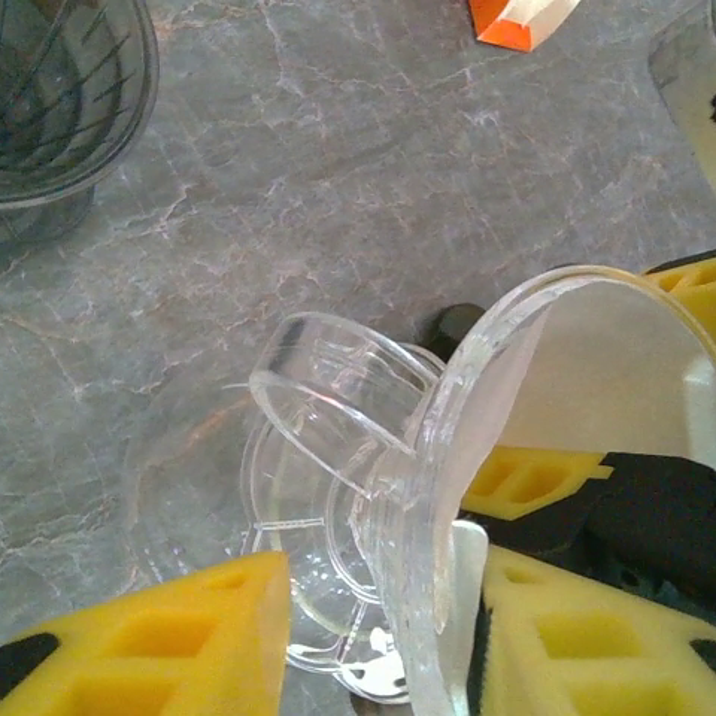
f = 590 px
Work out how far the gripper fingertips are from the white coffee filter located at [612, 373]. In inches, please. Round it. 3 in
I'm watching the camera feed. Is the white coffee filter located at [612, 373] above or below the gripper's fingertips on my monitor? above
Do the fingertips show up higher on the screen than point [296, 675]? yes
